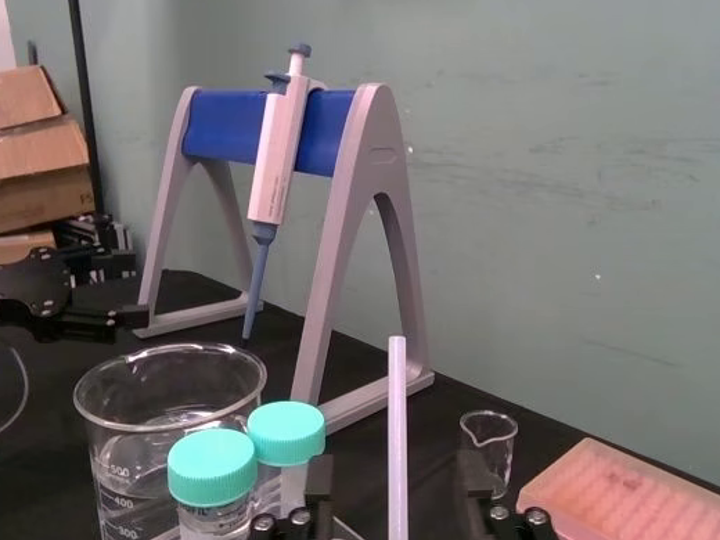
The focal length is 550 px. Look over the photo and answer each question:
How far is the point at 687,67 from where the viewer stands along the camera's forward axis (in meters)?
0.571

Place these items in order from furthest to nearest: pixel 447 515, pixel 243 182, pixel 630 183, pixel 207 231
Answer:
pixel 207 231 → pixel 243 182 → pixel 630 183 → pixel 447 515

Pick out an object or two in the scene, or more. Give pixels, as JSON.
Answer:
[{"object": "tilted stirring rod", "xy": [398, 459]}]

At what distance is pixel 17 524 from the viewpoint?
336 mm

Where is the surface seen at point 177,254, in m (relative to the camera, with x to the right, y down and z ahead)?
(-0.497, -0.043, 1.494)

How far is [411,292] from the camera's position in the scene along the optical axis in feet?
1.554

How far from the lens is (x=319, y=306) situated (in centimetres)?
40.9

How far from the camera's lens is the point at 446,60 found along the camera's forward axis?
773 millimetres

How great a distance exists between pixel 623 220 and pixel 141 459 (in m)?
0.594

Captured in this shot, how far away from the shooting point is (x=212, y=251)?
1.364m

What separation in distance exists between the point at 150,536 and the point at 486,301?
0.627m

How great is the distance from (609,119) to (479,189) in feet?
0.641

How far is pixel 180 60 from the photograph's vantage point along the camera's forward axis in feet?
4.173

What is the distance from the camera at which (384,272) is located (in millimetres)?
929

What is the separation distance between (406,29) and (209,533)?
2.520ft

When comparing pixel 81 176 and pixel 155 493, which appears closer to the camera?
pixel 155 493

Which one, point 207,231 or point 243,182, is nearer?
point 243,182

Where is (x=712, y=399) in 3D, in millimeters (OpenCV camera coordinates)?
(403, 148, 611)
